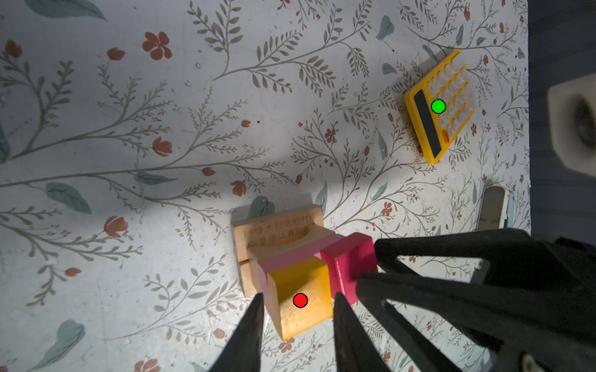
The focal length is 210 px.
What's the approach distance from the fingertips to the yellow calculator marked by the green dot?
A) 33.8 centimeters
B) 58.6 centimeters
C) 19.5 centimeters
C
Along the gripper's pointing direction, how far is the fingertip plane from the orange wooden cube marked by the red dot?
0.9 centimeters
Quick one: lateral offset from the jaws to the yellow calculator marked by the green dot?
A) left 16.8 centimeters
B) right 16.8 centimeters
B
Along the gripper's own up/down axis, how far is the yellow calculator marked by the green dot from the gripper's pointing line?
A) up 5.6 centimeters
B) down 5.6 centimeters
A
